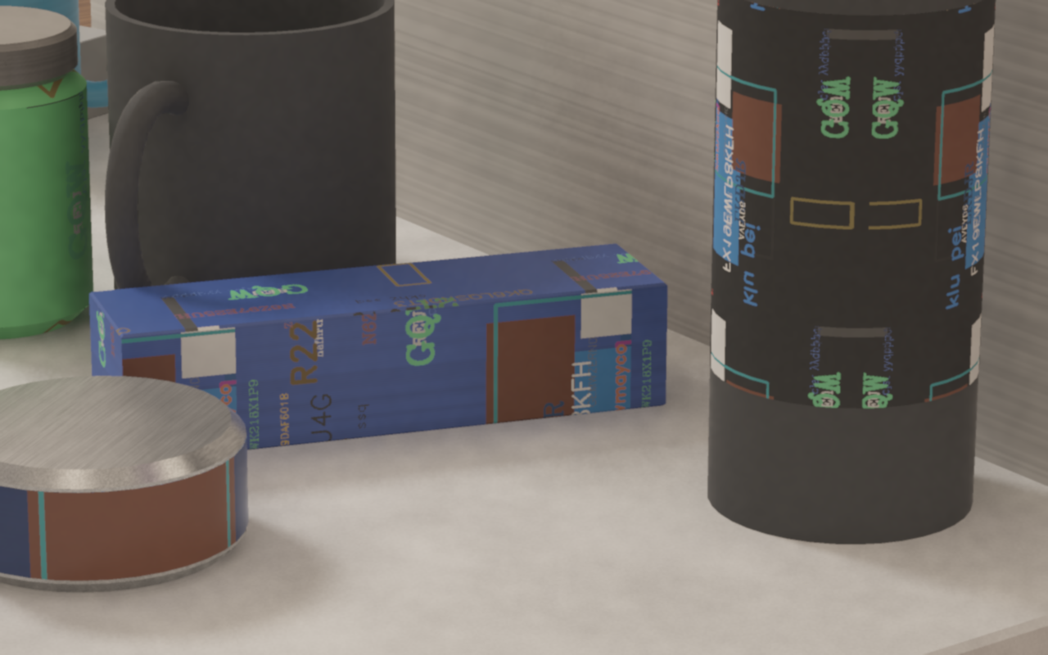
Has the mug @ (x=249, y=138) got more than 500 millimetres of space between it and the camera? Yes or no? Yes
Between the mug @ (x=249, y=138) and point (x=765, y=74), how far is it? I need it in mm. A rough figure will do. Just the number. 205
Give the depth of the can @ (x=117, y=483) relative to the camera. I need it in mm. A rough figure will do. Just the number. 966
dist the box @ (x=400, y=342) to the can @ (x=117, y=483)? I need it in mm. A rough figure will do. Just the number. 146
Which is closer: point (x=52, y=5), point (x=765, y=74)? point (x=765, y=74)
